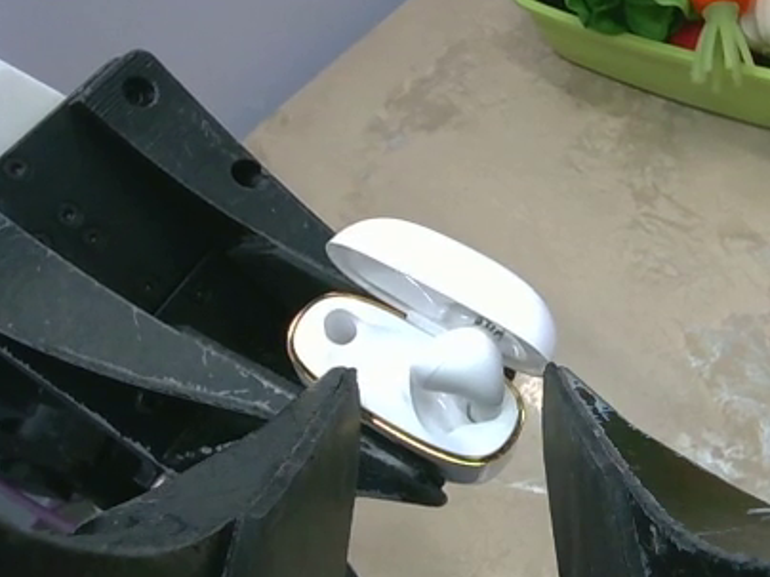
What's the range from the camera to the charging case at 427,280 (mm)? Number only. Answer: 149
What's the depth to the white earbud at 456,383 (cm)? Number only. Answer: 14.5
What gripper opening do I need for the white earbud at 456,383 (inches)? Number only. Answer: 0.8
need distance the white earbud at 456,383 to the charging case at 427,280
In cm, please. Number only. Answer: 2.1
